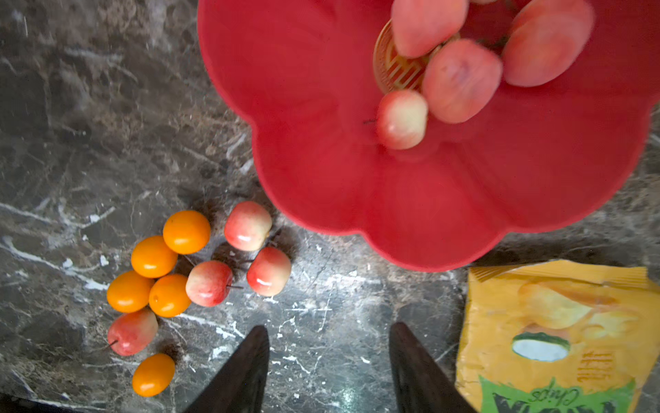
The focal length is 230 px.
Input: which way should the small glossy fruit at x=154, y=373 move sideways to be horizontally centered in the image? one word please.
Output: right
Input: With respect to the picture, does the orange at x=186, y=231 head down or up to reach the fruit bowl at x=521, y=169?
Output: up
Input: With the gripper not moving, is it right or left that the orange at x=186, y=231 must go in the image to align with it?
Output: right
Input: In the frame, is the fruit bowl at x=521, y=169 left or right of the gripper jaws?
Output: right
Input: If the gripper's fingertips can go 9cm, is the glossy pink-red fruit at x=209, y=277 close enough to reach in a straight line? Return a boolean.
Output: false
